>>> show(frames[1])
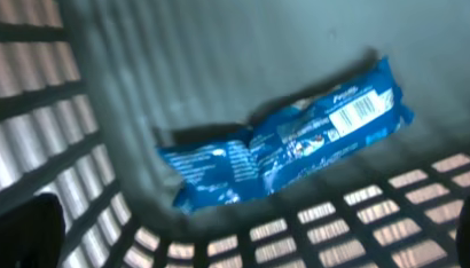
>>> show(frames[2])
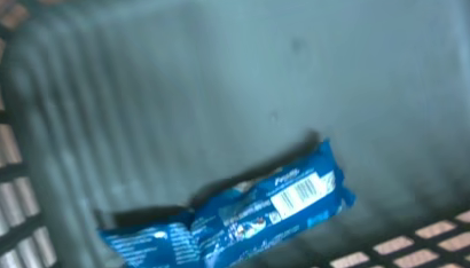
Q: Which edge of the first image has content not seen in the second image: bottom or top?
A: bottom
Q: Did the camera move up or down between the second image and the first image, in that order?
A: down
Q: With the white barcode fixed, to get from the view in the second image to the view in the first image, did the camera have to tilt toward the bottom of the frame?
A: yes
